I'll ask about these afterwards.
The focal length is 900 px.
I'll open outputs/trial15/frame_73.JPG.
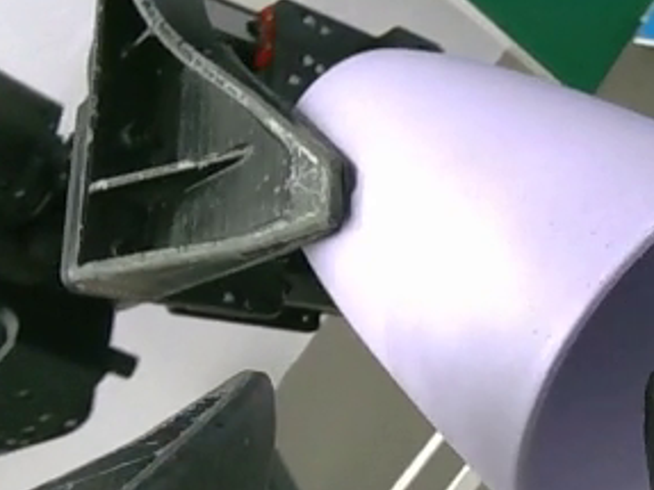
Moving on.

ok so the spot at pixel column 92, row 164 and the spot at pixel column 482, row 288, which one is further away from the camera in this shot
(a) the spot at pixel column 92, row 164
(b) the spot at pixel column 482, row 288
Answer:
(a) the spot at pixel column 92, row 164
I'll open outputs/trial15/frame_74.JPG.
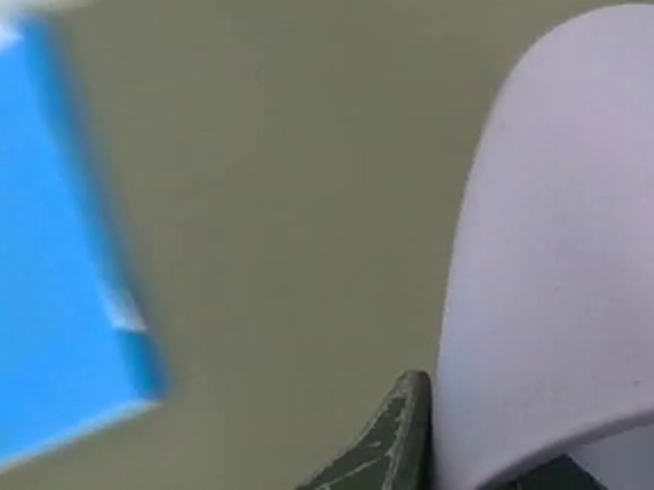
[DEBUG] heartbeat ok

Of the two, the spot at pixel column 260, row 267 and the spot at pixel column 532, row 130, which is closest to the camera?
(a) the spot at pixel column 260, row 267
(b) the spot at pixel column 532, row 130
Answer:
(b) the spot at pixel column 532, row 130
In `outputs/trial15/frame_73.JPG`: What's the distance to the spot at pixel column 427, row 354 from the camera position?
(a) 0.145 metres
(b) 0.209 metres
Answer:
(a) 0.145 metres
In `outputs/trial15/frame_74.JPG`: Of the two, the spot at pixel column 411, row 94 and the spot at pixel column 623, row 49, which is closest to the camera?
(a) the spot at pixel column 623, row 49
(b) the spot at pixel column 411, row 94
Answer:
(a) the spot at pixel column 623, row 49
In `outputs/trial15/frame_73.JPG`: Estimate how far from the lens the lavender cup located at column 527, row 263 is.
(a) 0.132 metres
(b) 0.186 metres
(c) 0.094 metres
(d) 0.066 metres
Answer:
(a) 0.132 metres
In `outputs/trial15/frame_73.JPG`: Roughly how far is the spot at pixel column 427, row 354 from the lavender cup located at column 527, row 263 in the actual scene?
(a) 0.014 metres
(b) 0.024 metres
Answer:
(b) 0.024 metres
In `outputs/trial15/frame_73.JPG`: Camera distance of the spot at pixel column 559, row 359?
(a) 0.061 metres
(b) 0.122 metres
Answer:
(b) 0.122 metres
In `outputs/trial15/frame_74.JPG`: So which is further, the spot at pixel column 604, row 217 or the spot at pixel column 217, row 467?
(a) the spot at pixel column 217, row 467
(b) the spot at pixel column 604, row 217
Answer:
(a) the spot at pixel column 217, row 467
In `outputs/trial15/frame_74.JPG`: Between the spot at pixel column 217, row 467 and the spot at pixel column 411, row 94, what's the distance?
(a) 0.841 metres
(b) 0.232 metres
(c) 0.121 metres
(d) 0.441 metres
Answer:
(b) 0.232 metres
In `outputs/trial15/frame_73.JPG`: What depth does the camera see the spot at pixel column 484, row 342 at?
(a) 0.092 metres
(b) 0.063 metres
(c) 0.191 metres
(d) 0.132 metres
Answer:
(d) 0.132 metres
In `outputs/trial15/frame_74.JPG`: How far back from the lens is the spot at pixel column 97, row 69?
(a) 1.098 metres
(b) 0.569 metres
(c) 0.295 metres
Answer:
(b) 0.569 metres
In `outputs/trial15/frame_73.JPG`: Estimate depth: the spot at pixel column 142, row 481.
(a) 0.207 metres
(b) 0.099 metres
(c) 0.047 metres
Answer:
(b) 0.099 metres
